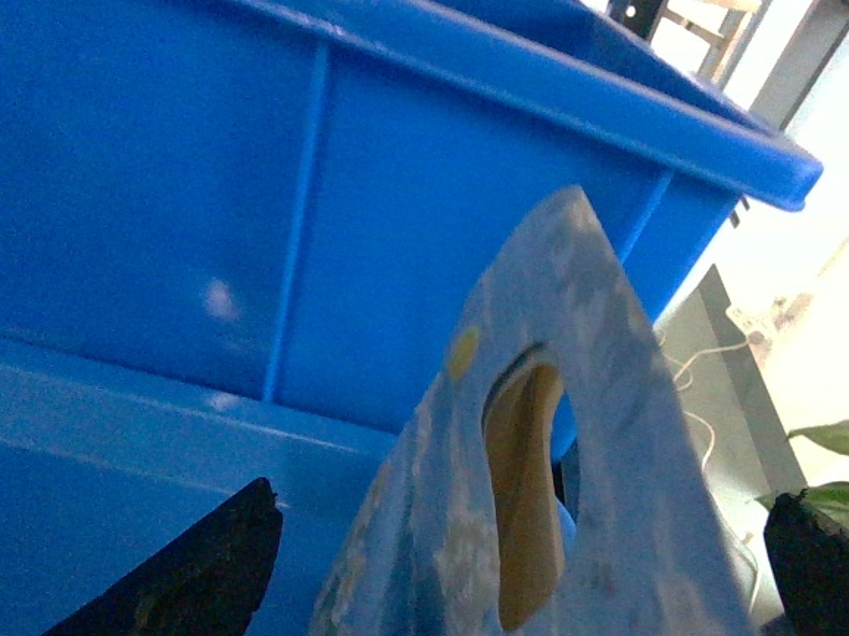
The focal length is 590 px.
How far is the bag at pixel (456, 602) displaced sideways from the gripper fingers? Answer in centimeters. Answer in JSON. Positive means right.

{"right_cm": -1.2}

